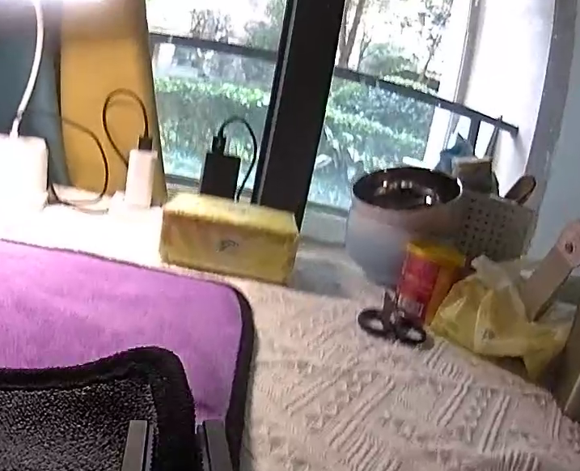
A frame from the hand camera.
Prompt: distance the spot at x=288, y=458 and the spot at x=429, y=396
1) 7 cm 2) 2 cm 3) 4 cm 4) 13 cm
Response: 4)

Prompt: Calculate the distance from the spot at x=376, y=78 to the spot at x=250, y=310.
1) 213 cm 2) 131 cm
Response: 1)

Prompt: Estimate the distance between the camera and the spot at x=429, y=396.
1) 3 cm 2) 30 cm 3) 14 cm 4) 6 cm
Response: 2)

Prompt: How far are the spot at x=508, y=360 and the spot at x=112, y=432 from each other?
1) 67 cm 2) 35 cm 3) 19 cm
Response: 2)

